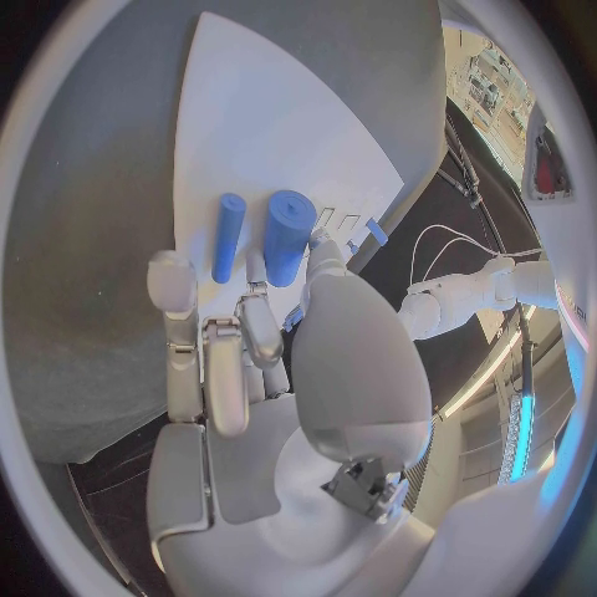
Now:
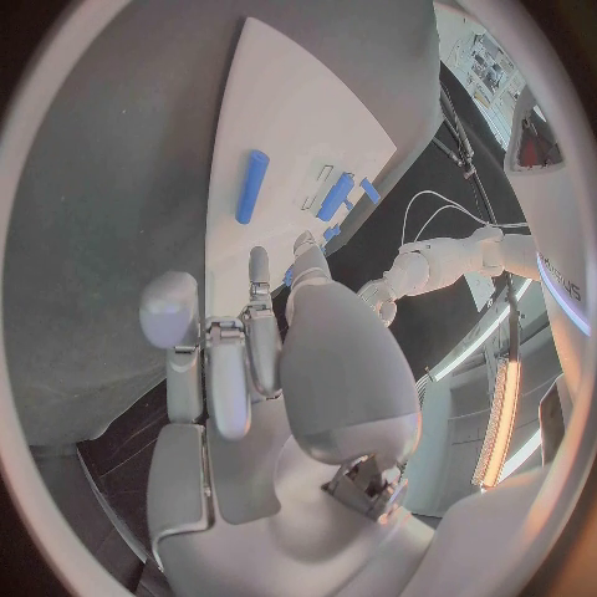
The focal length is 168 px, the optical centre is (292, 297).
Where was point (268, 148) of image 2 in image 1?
[242, 190]
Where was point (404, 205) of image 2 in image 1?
[412, 242]
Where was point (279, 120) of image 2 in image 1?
[257, 153]
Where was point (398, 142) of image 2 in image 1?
[405, 176]
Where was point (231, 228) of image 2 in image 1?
[208, 289]
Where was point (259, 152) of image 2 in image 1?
[232, 196]
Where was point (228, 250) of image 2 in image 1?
[210, 308]
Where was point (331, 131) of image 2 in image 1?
[330, 166]
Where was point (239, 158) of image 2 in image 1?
[206, 206]
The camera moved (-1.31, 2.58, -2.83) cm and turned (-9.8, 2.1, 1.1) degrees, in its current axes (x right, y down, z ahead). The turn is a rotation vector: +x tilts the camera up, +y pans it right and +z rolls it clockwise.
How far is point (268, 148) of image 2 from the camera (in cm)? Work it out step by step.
In image 1: (242, 190)
Lens distortion: too large to triangulate
Depth by eye ≈ 10.6 cm
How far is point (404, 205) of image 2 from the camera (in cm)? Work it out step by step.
In image 1: (412, 242)
Lens distortion: too large to triangulate
Depth by eye ≈ 63.5 cm
